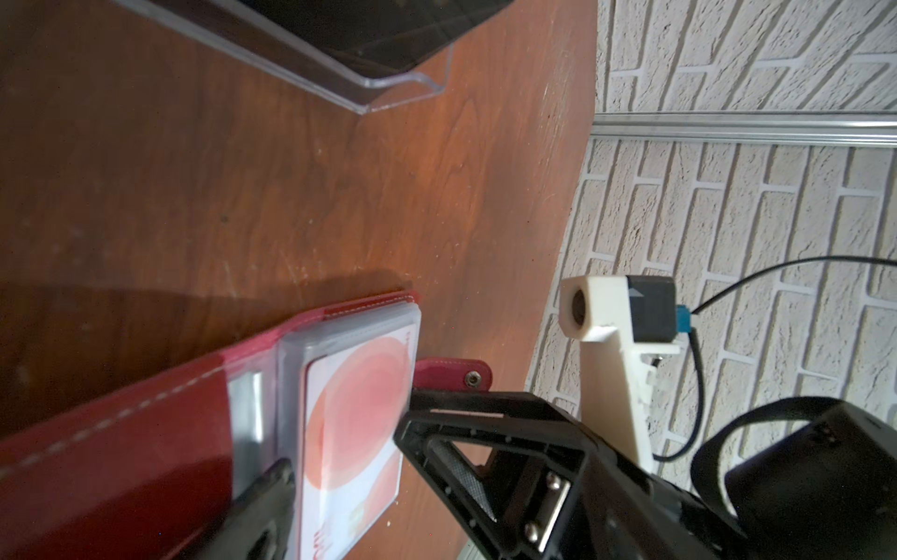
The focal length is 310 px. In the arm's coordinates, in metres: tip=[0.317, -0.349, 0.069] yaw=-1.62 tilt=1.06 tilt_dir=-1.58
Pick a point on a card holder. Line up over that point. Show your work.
Card holder: pixel (122, 426)
Where the gripper would land: (342, 422)
Error right in the image ≈ -0.046 m
Error up in the image ≈ 0.036 m
Image right, in the arm's axes = (cos(yaw), sin(yaw)) = (cos(-1.62), sin(-1.62)) = (-0.049, -0.999)
Image up, in the arm's axes = (-sin(yaw), cos(yaw)) = (0.999, -0.049)
Move = error right · image right + error up · image up = -0.046 · (-0.049, -0.999) + 0.036 · (0.999, -0.049) = (0.038, 0.044) m
Target = tip + move = (0.317, -0.349) + (0.038, 0.044) = (0.355, -0.305) m
Length of the move = √(0.038² + 0.044²) = 0.058 m
Lined up to begin with (within 0.02 m)? 0.058 ≥ 0.02, so no
